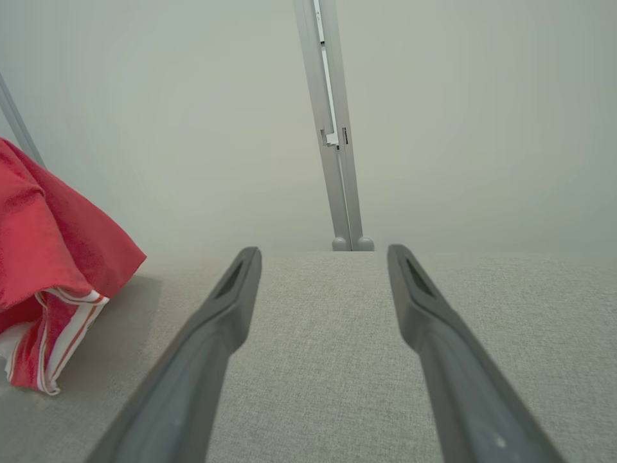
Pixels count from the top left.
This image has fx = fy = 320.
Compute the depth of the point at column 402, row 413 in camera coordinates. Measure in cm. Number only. 22.4
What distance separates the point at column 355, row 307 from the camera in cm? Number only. 33.8
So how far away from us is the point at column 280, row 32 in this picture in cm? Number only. 62.9
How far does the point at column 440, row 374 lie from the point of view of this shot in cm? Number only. 6.9
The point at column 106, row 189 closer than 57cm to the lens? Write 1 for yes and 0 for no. 0
